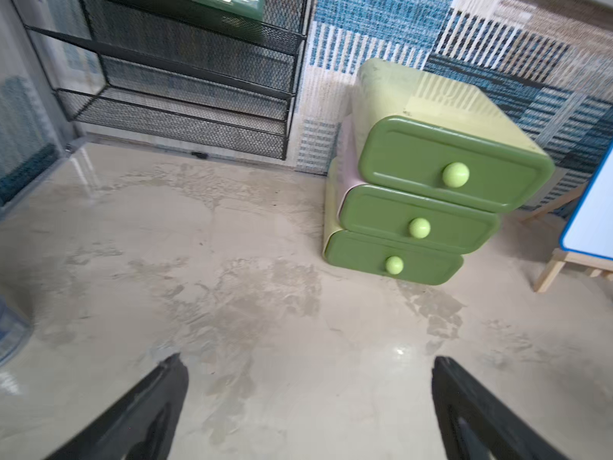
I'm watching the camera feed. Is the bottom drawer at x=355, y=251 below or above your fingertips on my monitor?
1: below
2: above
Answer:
2
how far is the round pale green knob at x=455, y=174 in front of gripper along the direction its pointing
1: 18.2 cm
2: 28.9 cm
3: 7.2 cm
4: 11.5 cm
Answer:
1
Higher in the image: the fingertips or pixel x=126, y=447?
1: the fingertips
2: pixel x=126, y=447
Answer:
1
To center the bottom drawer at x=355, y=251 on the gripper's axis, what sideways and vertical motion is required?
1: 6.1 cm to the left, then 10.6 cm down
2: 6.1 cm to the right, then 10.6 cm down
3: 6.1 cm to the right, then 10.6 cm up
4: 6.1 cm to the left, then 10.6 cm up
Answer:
2
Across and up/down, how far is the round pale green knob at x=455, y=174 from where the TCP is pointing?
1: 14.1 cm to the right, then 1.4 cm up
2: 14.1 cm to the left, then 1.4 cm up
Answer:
1
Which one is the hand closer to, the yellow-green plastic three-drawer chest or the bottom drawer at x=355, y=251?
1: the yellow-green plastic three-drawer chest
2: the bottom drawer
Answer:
1
